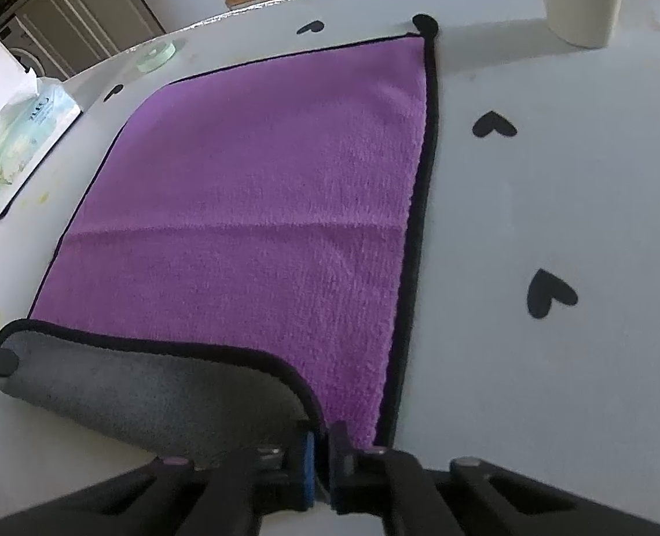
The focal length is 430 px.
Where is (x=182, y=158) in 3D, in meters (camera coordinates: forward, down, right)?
(0.306, -0.085, -0.110)

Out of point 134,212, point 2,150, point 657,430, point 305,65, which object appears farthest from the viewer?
point 2,150

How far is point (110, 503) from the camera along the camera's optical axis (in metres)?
0.064

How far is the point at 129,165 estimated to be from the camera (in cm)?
32.9

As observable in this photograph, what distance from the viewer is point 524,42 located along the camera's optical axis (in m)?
0.273

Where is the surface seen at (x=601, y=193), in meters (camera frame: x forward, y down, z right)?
(0.194, -0.044, 0.143)

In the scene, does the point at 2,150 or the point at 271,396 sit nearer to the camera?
the point at 271,396

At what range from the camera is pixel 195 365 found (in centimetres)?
19.7

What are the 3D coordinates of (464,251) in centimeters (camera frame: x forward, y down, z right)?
(20.2, -0.9, 6.5)

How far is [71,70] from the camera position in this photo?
2.276 m

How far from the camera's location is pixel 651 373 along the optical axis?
0.144 m

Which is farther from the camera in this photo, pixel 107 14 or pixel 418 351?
pixel 107 14

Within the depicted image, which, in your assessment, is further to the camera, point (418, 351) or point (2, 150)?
point (2, 150)

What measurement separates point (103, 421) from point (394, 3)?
16.14 inches

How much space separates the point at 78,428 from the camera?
0.219 metres

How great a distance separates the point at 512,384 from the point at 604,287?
0.215ft

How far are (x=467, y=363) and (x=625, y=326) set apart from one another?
0.077 meters

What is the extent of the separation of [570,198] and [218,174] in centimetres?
21.7

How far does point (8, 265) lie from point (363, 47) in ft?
1.256

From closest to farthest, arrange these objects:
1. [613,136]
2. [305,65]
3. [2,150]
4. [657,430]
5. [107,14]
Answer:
[657,430]
[613,136]
[305,65]
[2,150]
[107,14]

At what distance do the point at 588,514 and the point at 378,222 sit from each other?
178 millimetres

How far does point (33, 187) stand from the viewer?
403 mm

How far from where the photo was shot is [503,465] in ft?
0.485
